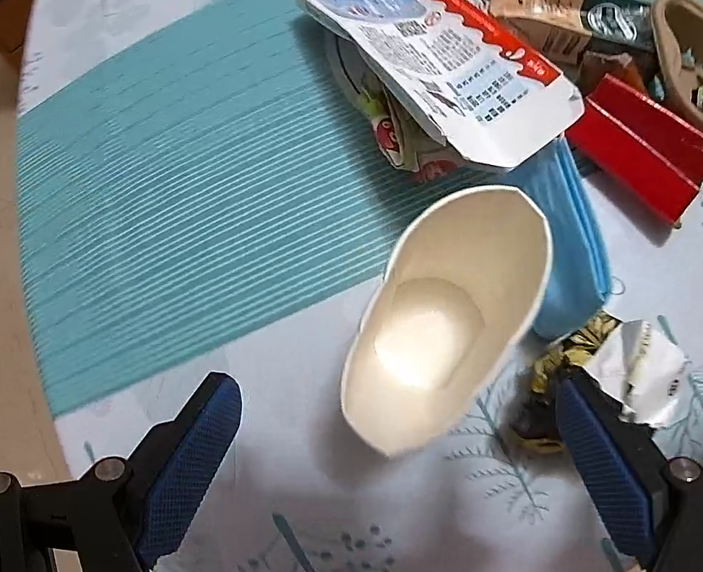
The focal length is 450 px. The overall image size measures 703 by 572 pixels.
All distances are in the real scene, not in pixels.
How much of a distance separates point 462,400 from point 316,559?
0.12 metres

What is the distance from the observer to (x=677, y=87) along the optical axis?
0.18 m

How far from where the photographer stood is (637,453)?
72 millimetres

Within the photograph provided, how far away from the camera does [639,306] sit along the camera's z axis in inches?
7.26

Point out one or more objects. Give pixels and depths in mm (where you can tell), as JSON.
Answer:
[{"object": "crumpled foil wrapper", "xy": [615, 369]}, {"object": "paper cup", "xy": [449, 318]}, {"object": "red folded carton", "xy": [644, 144], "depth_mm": 179}, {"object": "torn white-and-red package", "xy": [449, 58], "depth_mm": 193}, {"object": "blue face mask", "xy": [572, 246], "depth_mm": 170}, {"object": "brown paper bowl", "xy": [695, 58], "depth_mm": 199}]

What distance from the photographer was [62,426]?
0.20 metres

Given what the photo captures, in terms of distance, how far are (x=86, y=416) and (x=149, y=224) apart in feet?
0.36

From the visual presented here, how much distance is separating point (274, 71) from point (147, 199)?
0.322ft

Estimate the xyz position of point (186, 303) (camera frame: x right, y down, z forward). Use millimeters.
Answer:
(-80, 9, 205)

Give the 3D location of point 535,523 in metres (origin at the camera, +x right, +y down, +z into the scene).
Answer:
(0.081, 0.112, 0.172)

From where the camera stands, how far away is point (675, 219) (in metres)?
0.18

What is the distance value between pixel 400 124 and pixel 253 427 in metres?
0.15

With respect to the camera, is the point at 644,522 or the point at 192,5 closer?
the point at 644,522

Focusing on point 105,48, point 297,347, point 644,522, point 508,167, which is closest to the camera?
point 644,522

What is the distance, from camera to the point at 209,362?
0.662ft

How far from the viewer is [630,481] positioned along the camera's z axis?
0.218 feet

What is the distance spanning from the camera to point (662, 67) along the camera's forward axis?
180mm

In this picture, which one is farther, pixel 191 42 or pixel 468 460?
pixel 191 42
